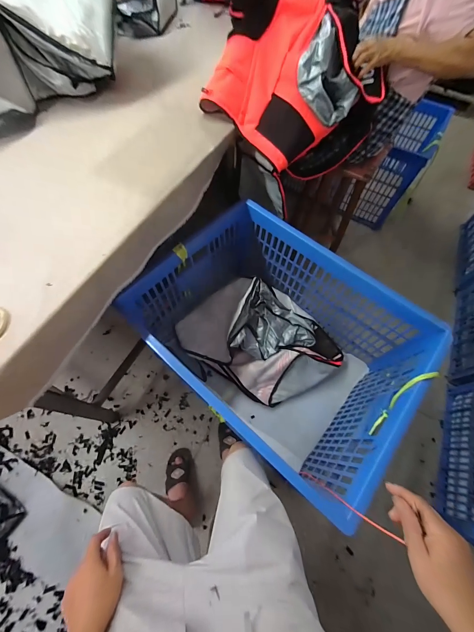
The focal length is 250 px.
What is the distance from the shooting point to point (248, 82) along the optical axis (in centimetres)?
79.7

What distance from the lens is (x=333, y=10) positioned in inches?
27.41

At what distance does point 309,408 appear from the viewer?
1059 mm

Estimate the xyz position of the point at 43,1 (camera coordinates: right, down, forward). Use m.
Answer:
(-0.541, -0.878, 0.696)

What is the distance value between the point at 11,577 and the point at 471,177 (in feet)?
10.816

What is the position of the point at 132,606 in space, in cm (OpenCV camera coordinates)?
(-17.3, 48.0, 41.2)

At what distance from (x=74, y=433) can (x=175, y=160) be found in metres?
1.127

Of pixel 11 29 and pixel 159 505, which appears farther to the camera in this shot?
pixel 11 29

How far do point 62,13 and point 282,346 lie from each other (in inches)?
48.42

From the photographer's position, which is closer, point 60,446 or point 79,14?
point 79,14

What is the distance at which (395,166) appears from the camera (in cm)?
131.2

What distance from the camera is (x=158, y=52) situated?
1.069 m

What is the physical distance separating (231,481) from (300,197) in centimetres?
134.3

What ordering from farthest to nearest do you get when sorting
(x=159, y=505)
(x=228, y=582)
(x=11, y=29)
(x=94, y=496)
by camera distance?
(x=94, y=496), (x=11, y=29), (x=159, y=505), (x=228, y=582)

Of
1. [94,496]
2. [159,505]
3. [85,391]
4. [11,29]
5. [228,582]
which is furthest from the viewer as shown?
[85,391]

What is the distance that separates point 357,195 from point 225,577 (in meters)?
1.352

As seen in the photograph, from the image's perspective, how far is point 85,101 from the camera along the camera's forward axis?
0.864 m

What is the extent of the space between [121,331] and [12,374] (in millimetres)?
816

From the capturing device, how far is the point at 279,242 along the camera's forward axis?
0.940 metres

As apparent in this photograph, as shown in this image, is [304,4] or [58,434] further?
[58,434]

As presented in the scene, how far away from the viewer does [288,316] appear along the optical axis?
1049 millimetres

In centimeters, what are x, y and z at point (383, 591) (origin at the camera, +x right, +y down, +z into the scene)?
(50.5, 95.1, 86.1)

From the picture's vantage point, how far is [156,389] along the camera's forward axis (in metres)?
1.150
